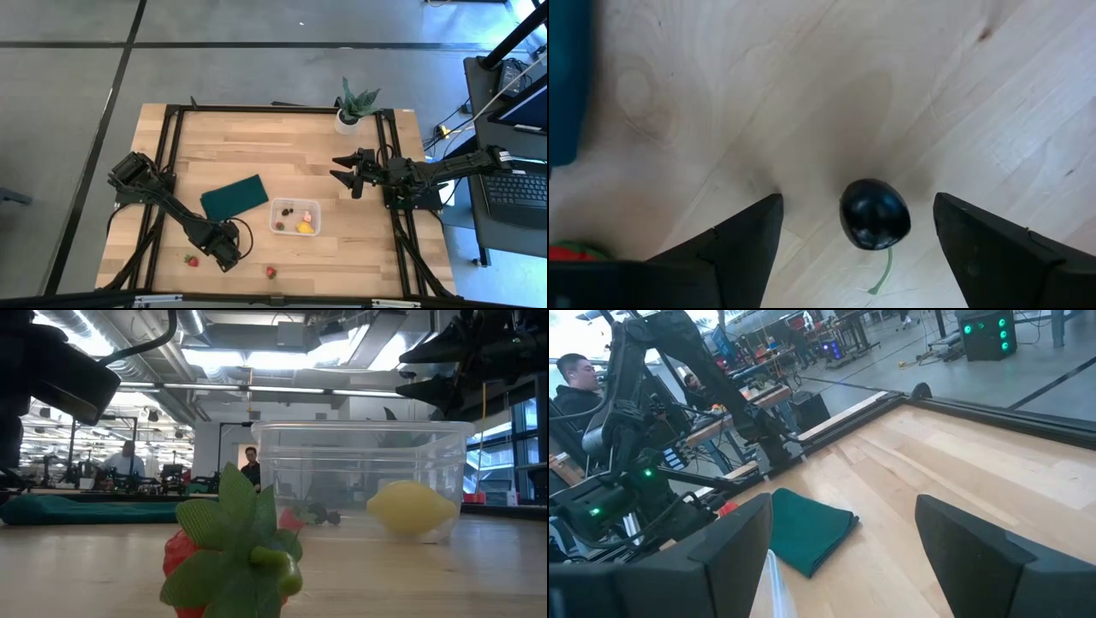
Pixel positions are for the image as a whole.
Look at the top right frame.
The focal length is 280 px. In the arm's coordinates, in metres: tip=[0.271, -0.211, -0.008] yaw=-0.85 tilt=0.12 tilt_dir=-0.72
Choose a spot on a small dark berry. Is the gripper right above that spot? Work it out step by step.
Small dark berry: pixel (874, 215)
Spot straight below the gripper: (850, 205)
Gap right in the image ≈ 0.005 m
Gap up in the image ≈ 0.002 m
Image right, in the arm's axes = (cos(yaw), sin(yaw)) = (cos(-0.85), sin(-0.85)) = (0.660, -0.751)
Image up, in the arm's axes = (-sin(yaw), cos(yaw)) = (0.751, 0.660)
Move = gap right × image right + gap up × image up = 0.005 × (0.660, -0.751) + 0.002 × (0.751, 0.660) = (0.005, -0.002) m
Target = tip + move = (0.271, -0.211) + (0.005, -0.002) = (0.276, -0.213) m
Distance to move = √(0.005² + (-0.002)²) = 0.005 m
Lined up (within 0.02 m)? 0.005 < 0.02, so yes
